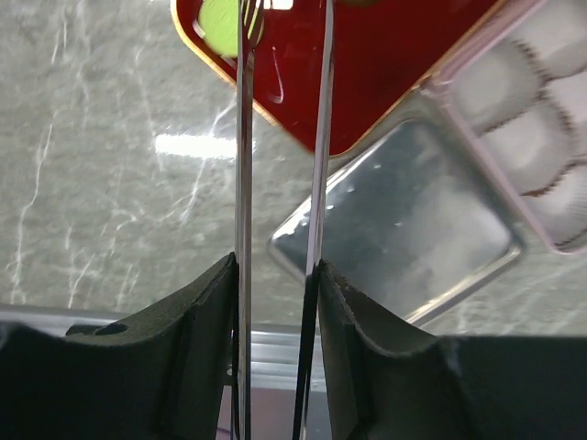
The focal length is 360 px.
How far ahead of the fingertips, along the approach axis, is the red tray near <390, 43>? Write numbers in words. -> seven inches
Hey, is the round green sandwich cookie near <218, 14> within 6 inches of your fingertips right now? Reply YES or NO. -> NO
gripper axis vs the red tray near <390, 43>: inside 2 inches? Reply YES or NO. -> NO
